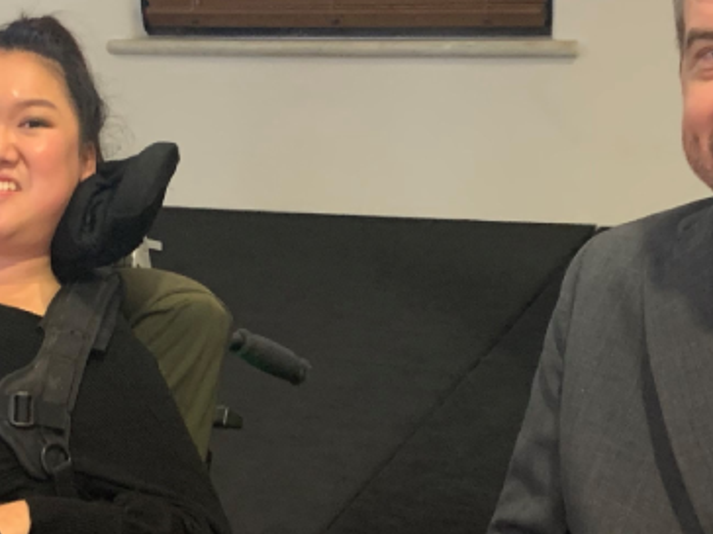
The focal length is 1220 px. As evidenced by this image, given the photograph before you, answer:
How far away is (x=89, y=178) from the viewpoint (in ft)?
5.81

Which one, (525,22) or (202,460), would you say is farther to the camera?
(525,22)

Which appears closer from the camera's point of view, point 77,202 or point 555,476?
point 555,476

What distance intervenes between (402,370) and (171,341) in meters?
1.58

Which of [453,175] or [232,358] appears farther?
[453,175]

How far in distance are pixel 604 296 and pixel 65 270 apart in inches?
32.1

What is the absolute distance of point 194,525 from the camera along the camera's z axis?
150 centimetres

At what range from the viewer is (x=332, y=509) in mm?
2471

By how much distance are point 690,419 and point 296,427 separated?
1899 mm

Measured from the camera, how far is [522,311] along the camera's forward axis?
12.2 feet

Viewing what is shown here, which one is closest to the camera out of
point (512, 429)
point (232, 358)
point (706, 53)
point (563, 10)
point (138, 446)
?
point (706, 53)

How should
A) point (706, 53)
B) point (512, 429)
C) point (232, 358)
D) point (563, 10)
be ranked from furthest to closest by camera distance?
point (563, 10), point (232, 358), point (512, 429), point (706, 53)

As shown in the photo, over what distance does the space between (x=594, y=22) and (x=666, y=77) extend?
328mm

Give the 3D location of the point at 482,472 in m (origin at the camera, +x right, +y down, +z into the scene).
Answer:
(0.27, 0.44, 2.59)

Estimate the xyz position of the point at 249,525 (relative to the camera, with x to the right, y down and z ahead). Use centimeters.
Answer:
(-21, 51, 243)

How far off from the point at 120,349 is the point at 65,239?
187mm

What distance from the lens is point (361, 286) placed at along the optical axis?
4.07 meters

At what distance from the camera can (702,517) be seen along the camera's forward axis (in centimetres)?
111

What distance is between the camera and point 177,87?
5050 millimetres

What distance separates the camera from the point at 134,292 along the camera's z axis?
5.83 ft

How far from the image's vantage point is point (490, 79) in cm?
455

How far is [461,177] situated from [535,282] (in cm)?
84

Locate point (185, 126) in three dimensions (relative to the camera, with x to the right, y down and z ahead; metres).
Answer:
(-0.70, -0.58, 5.09)
